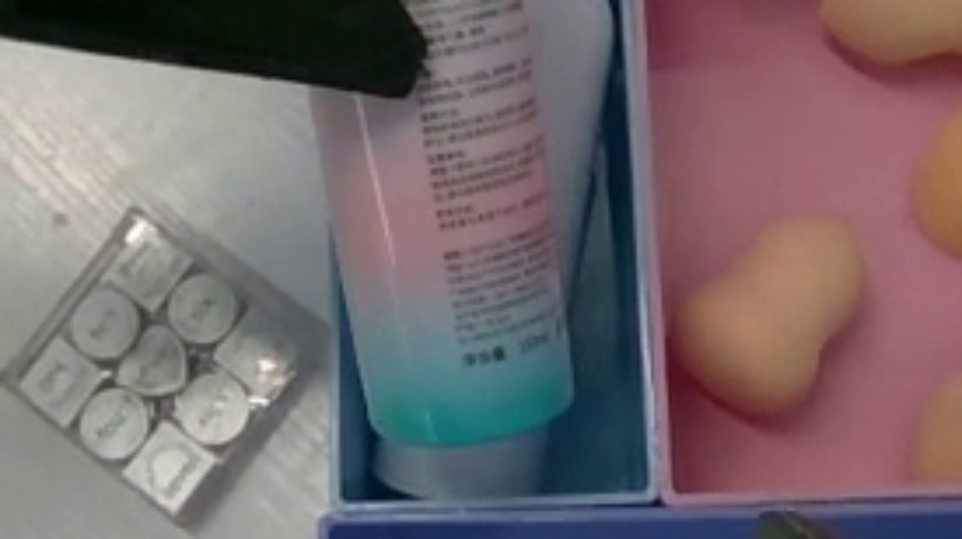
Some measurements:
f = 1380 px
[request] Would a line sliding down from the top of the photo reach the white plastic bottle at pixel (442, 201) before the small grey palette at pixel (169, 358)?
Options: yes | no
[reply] yes
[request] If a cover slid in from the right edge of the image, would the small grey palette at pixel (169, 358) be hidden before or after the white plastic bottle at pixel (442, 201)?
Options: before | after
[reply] after
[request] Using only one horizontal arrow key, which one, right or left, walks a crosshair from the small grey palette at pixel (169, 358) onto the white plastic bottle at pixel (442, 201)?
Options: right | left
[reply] right
